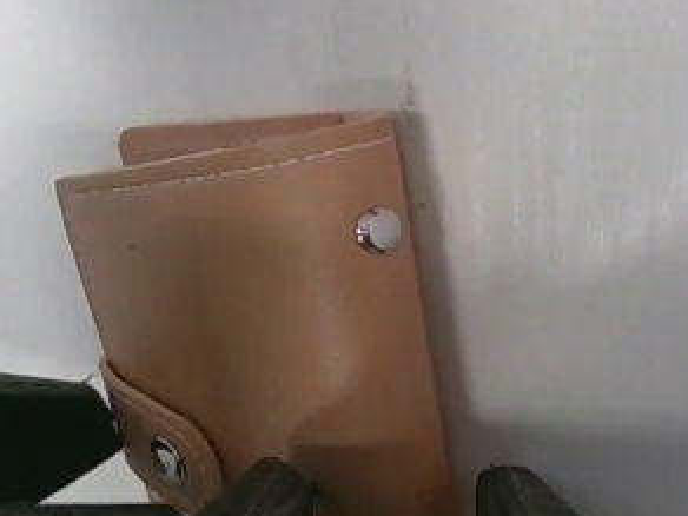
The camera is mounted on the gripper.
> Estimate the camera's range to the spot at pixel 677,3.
0.107 m
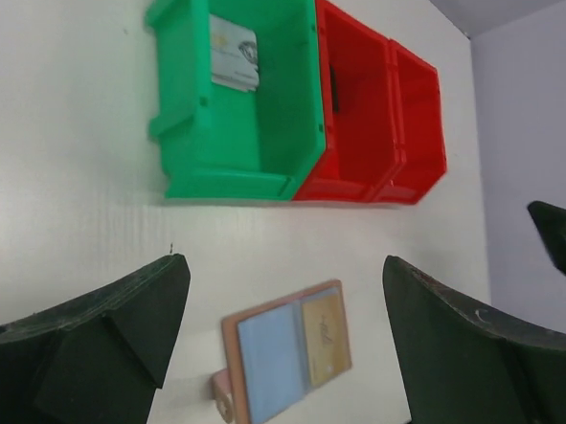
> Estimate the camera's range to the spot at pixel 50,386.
0.067 m
